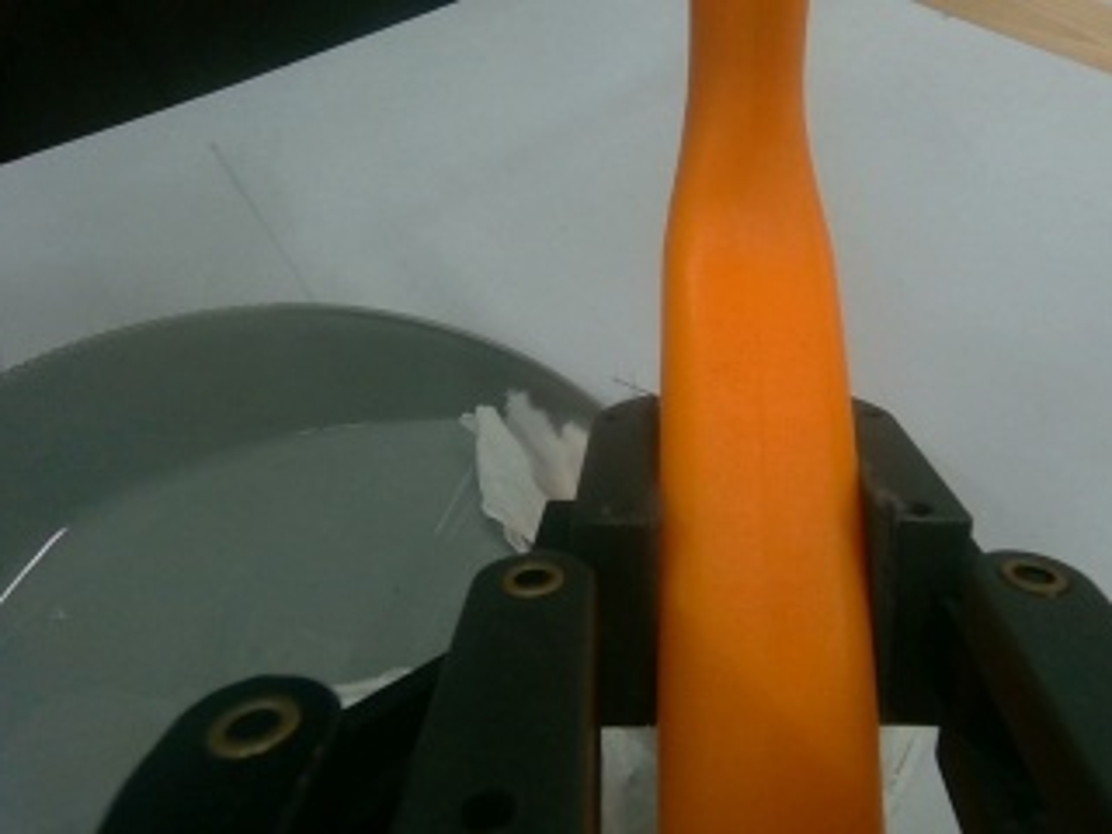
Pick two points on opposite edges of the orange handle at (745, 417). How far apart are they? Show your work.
Real size ≈ 2.2 cm
Edges: (666, 420), (850, 414)
Size in pixels = sqrt((850 - 666)^2 + (420 - 414)^2) = 184 px
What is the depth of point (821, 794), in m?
0.070
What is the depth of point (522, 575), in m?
0.073
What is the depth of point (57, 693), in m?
0.170
